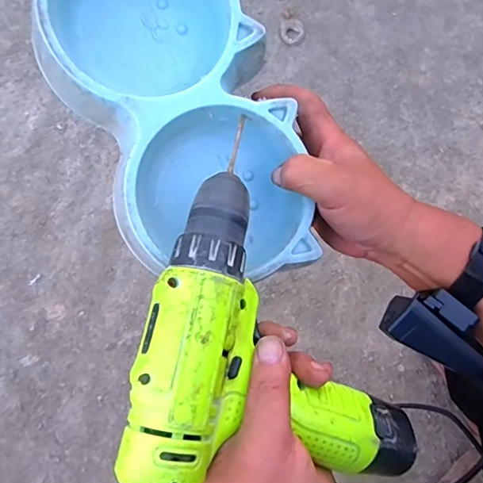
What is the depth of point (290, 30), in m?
1.117
